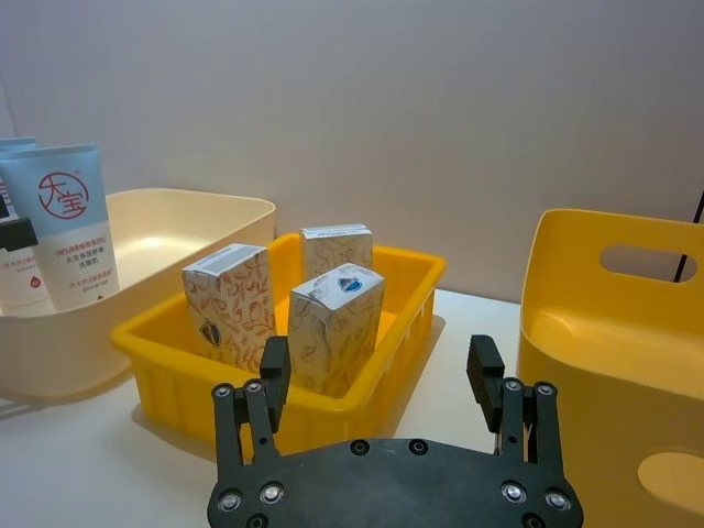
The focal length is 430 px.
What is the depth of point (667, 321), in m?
0.42
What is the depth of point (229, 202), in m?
0.59
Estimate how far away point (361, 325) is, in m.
0.29
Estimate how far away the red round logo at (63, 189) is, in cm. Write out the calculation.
Real size ~ 3.6 cm
Edges: (63, 173), (63, 218)
Size in the image = 218 - 173 = 45 px
Depth = focal length * real size / size in the image = 430 * 3.6 / 45 = 34.4 cm
